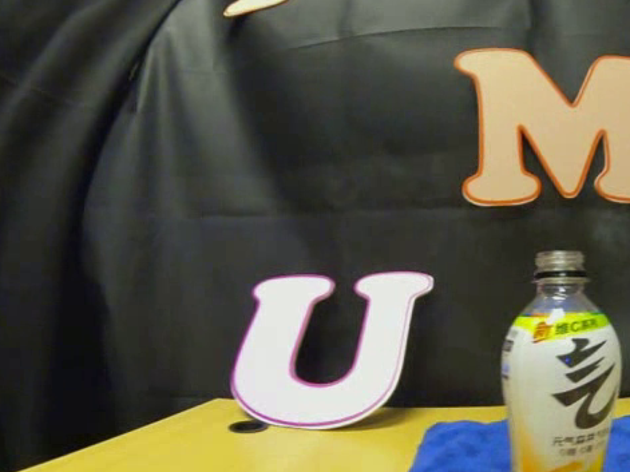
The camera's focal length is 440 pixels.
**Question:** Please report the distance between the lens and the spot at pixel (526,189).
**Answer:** Approximately 63.5 centimeters.

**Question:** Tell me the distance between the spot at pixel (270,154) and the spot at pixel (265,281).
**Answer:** Approximately 28.3 centimeters.

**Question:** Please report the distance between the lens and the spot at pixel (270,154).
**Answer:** Approximately 86.4 centimeters.

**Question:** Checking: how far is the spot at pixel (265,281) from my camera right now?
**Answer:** Approximately 84.0 centimeters.

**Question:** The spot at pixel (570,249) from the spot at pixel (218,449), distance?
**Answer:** Approximately 63.8 centimeters.

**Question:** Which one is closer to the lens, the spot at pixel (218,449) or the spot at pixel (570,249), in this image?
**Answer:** The spot at pixel (218,449).

